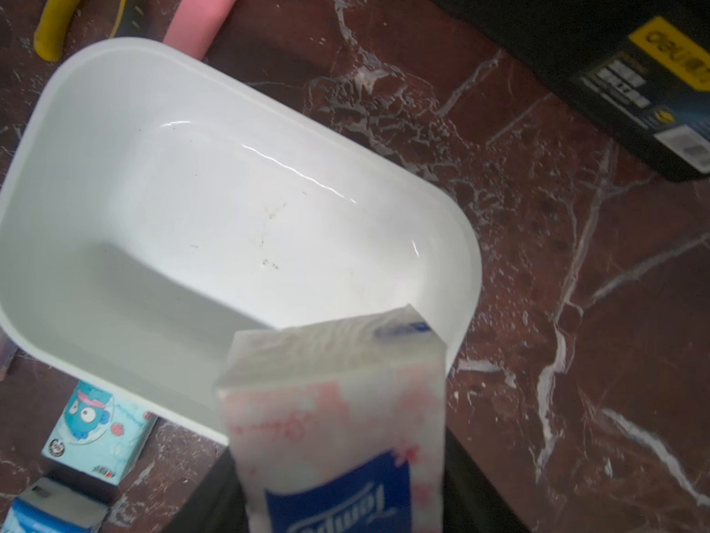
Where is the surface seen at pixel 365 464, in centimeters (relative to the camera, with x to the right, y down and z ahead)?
(0.2, 4.0, 6.8)

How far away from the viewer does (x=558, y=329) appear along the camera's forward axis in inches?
9.71

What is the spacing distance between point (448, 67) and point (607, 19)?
9.0 centimetres

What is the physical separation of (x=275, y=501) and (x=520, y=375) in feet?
0.763

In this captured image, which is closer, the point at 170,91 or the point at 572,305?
the point at 170,91

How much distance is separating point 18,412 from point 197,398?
0.164m

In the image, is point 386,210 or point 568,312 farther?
point 568,312

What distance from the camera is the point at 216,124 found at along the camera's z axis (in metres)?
0.202

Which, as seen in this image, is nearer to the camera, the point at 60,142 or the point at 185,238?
the point at 60,142

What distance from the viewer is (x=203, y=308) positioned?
8.49 inches

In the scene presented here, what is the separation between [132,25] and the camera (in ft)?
0.634

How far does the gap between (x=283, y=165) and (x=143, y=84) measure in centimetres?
8.8

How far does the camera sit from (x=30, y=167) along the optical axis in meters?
0.150

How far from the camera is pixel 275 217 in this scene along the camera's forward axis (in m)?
0.216

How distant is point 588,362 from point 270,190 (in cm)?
27.3

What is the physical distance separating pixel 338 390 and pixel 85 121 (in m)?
0.201

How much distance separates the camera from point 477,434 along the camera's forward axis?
0.247 meters

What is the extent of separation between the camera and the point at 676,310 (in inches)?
9.99

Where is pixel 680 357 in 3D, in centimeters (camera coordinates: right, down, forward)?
(25.8, 6.7, 25.7)

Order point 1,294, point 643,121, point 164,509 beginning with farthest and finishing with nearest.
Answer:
point 164,509
point 643,121
point 1,294

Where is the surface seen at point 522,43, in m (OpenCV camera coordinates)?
(0.111, -0.139, 0.207)

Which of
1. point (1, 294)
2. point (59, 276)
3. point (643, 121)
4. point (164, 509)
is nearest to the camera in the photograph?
point (1, 294)

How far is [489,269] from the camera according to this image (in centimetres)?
23.8
